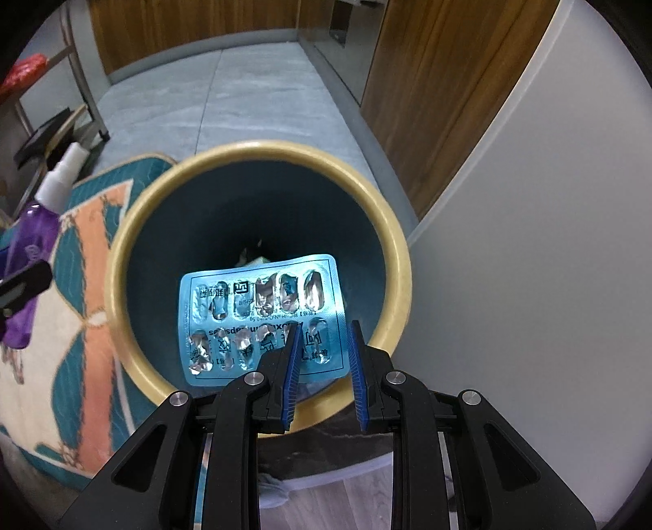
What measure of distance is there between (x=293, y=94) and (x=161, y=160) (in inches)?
26.02

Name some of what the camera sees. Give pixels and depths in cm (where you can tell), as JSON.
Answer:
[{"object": "bin", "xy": [391, 228], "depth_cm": 20.0}, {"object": "metal rack", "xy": [83, 76]}, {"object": "blue empty blister pack", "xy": [261, 322], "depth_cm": 12.3}, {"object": "white wall", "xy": [530, 204], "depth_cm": 10.9}]

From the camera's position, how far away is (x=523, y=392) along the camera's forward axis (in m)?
0.123

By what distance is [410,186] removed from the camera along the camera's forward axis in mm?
420

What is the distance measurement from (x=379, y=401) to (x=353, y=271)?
19.6 centimetres

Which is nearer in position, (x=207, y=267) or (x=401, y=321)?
(x=401, y=321)

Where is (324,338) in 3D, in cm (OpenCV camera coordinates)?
(-0.1, 3.4, 12.1)

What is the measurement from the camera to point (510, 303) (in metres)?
0.138

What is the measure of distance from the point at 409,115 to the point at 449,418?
0.446 m

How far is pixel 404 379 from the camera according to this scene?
0.244ft

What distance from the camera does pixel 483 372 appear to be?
0.169 metres

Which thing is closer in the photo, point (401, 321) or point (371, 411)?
point (371, 411)

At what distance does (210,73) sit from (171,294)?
111.0 centimetres

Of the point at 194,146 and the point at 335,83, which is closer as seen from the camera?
the point at 194,146

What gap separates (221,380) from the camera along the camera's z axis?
0.378 ft

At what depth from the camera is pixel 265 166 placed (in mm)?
238

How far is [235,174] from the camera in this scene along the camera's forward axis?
0.785 feet

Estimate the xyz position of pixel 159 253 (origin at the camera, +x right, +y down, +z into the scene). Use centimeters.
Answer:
(-17.3, -1.6, 21.7)
